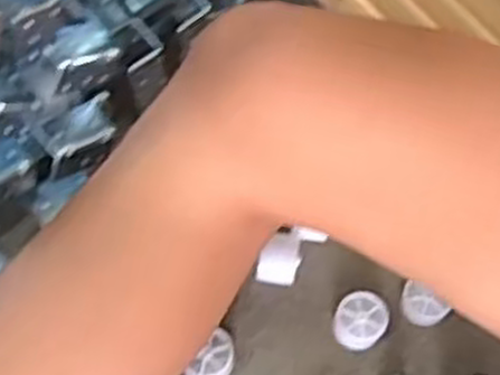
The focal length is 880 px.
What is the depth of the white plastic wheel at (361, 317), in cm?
60.4
